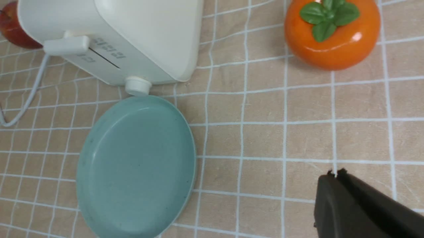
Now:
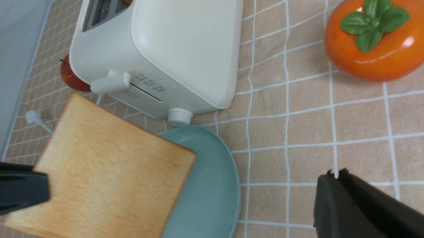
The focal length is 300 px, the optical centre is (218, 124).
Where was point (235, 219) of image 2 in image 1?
[190, 189]
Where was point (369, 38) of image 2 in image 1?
[324, 29]
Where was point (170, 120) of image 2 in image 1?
[128, 89]
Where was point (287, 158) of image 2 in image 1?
[241, 134]
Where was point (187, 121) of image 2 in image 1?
[145, 91]
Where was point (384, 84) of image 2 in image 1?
[332, 72]
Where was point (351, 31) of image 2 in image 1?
[309, 20]
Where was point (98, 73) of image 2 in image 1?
[52, 33]
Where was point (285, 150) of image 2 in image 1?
[241, 126]
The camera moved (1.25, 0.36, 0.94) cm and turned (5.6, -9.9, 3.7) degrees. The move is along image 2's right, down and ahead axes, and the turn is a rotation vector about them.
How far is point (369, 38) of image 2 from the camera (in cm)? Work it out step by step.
Same point in image 1: (324, 29)
Lens distortion: small
With the camera's turn undone = (324, 29) rotated by (-5.6, 9.9, -3.7) degrees = (377, 46)
Shift in x = 377 - 369 = 8 px, too small to triangulate
Depth ≈ 24.7 cm
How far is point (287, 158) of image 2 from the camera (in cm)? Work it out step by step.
Same point in image 1: (241, 134)
Lens distortion: small
With the camera's turn undone = (241, 134) rotated by (-5.6, 9.9, -3.7) degrees = (296, 161)
Shift in x = 296 - 287 = 9 px, too small to triangulate
Depth ≈ 31.5 cm
